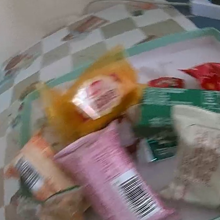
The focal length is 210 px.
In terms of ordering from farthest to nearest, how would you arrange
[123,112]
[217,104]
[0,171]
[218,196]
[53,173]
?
[0,171]
[123,112]
[53,173]
[217,104]
[218,196]

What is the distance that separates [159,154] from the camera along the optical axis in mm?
176

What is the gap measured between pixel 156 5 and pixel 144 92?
32.2 cm

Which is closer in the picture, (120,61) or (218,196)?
(218,196)

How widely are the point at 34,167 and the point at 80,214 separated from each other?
0.205 ft

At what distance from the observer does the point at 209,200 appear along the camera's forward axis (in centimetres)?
13.2

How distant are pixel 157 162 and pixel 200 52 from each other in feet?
0.587

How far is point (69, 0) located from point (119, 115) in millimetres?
387

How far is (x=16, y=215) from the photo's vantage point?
21.1 cm

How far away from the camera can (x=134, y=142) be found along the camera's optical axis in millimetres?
187

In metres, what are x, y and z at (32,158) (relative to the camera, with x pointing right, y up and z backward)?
(-0.076, -0.042, -0.183)

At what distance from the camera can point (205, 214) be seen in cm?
14.4

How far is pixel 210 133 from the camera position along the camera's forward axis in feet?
0.424

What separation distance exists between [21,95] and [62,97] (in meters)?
0.211

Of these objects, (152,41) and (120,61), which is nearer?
(120,61)

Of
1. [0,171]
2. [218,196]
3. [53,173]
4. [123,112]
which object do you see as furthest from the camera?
[0,171]

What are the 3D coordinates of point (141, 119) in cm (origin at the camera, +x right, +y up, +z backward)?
(2.5, -0.7, -16.0)

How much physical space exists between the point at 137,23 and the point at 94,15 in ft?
0.406

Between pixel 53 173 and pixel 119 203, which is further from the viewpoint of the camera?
pixel 53 173

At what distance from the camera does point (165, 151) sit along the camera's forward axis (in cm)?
17.4

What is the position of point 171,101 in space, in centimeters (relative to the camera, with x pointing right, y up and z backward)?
(5.0, 0.8, -16.3)

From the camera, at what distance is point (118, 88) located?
18.3cm

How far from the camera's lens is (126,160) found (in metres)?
0.160
